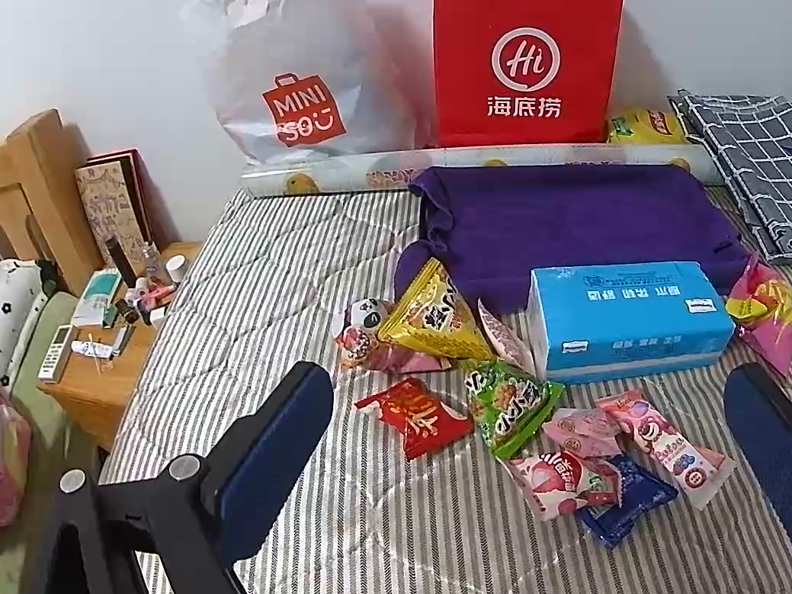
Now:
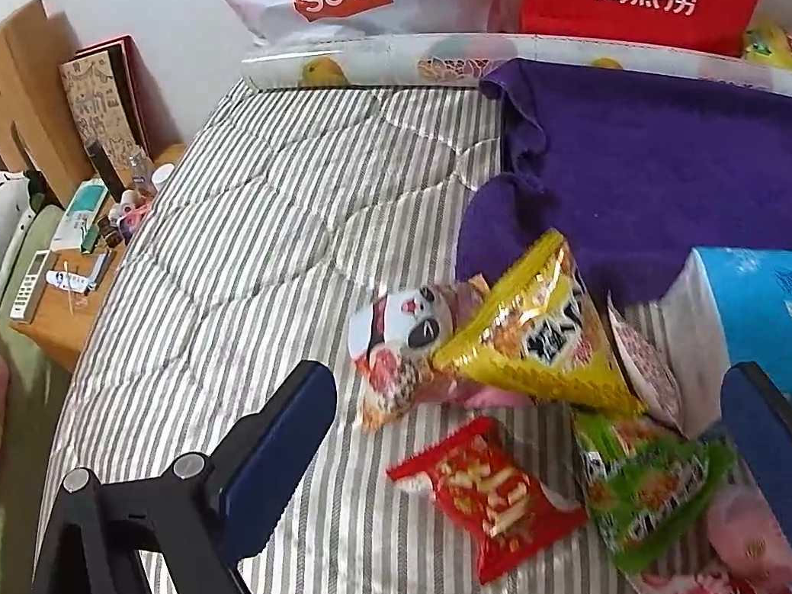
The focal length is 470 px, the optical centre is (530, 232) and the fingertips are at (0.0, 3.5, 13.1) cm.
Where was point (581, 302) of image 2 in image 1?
[453, 296]
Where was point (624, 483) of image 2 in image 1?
[487, 395]
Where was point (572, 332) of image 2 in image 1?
[448, 311]
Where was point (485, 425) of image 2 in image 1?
[413, 381]
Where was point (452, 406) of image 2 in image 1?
[393, 371]
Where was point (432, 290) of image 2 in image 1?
[377, 301]
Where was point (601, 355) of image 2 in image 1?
[468, 326]
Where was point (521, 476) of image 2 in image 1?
[429, 397]
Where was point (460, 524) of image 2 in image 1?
[395, 423]
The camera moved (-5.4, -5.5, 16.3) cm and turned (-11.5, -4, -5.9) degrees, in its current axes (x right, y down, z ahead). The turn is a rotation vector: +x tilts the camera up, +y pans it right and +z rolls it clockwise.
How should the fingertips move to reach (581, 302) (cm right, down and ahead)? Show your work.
In image 1: (453, 296)
Lens distortion: small
With the camera's turn undone = (453, 296) rotated by (11.5, 4, 5.9) degrees = (486, 195)
Shift in y = 195 - 302 = -107 px
Pixels from centre = 195 - 232 = -37 px
Depth = (focal length × move down - pixels from centre × move ahead) / shift = (470 × (-5.5) - (-37) × 16.3) / (-107) = (-2585 - (-603.1)) / (-107) = -1981.9 / (-107) = 18.5 cm
Right of the camera = (x - centre x) × depth / focal length = (581 - 530) × 18.5 / 470 = 2.0 cm
Down from the camera = (y - centre y) × depth / focal length = (302 - 232) × 18.5 / 470 = 2.8 cm
Offset = (right, down, depth) - fingertips = (2.0, 2.8, 18.5) - (0.0, 3.5, 13.1) = (2.0, -0.7, 5.4) cm
If I closed now, would that point be between the fingertips? no
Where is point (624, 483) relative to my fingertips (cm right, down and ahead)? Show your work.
In image 1: (487, 395)
Lens distortion: too large to triangulate
Depth by eye ≈ 16.7 cm
Right of the camera ≈ 3.8 cm
Down from the camera ≈ 10.1 cm
Offset = (right, down, depth) - fingertips = (3.8, 10.1, 16.7) - (0.0, 3.5, 13.1) = (3.8, 6.6, 3.6) cm
If I closed now, would that point be between the fingertips? no
